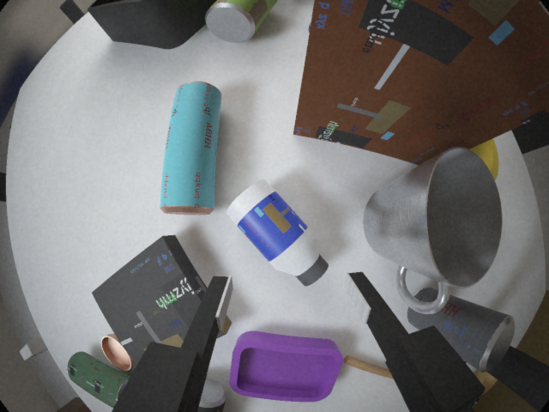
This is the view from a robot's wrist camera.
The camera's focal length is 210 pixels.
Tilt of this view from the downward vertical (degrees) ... 6
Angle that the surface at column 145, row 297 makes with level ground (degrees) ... 0
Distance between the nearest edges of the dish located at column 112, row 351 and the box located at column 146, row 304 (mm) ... 15
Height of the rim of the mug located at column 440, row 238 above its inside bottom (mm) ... 108
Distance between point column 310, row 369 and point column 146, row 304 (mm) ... 196
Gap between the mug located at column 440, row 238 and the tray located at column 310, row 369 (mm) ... 85
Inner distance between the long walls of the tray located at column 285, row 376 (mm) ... 70
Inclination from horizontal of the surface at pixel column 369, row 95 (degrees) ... 90
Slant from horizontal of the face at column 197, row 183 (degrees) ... 44
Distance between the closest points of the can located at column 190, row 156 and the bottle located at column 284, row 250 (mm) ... 14
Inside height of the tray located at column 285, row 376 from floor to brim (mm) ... 14
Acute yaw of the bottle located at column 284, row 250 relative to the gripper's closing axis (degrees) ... 49
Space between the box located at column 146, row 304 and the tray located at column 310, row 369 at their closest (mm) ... 18
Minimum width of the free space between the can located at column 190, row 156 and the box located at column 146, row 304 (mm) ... 22
